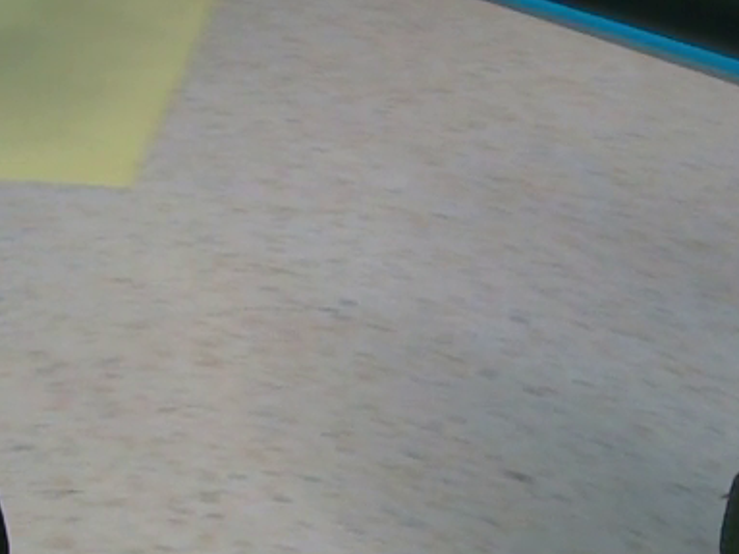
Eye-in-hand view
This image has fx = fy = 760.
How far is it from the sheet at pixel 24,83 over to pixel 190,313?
22.5 cm.

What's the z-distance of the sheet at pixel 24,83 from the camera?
46.7 cm.

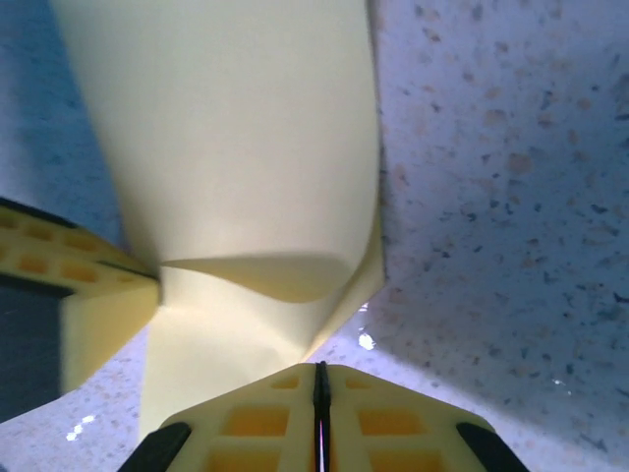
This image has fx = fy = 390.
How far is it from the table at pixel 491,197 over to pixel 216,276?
8.4 cm.

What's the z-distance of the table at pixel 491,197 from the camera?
8.0 cm.

